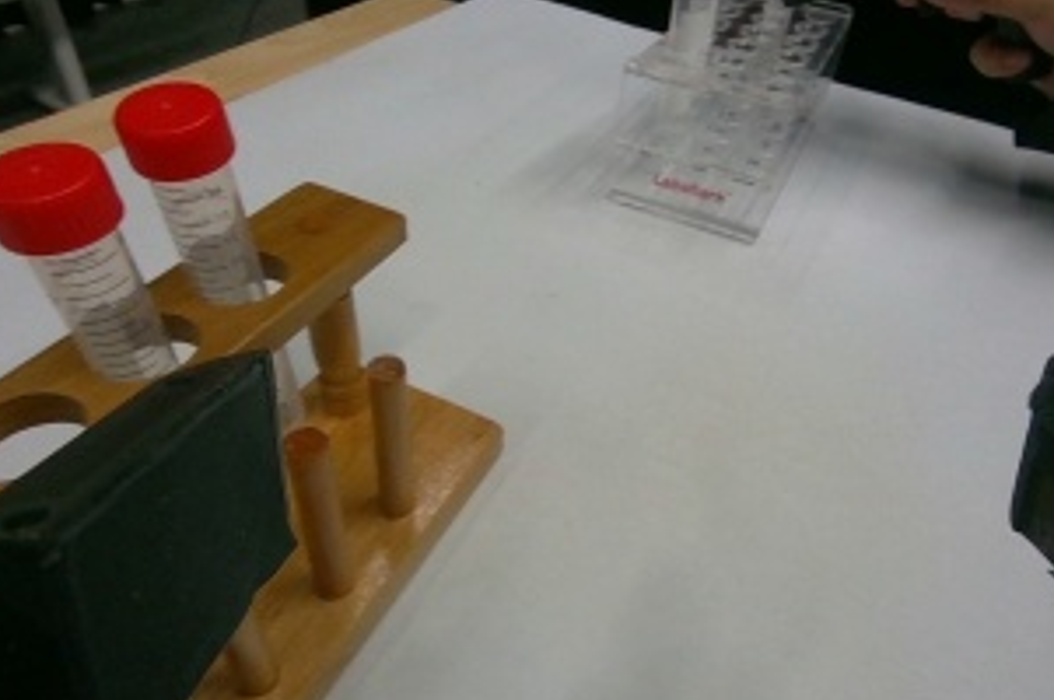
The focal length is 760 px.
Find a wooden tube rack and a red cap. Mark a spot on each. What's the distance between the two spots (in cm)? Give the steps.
Wooden tube rack: at (327, 236), depth ≈ 20.3 cm
Red cap: at (173, 127), depth ≈ 14.7 cm
Offset across the image ≈ 1.7 cm
Depth offset = 20.3 − 14.7 = 5.6 cm
Distance = √(offset across the image² + depth offset²) = √(1.7² + 5.6²) = 5.9 cm
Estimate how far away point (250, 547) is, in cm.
8.0
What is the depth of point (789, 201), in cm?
41.2
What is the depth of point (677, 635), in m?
0.219
